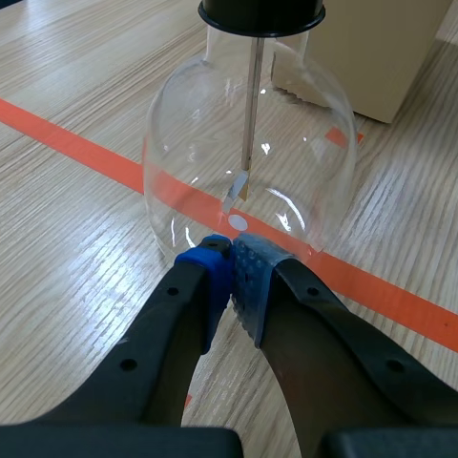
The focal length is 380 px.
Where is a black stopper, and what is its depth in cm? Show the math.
Pixel: (251, 18)
Edge pixels: (202, 18), (322, 18)
Span in pixels = 322 - 202 = 120 px
Physical span ≈ 3.7 cm
Depth = focal length · physical span / span in pixels = 380 · 3.7 / 120 = 11.7 cm
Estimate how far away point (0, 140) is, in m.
0.26
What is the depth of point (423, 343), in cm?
17.0
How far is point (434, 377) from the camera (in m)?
0.07
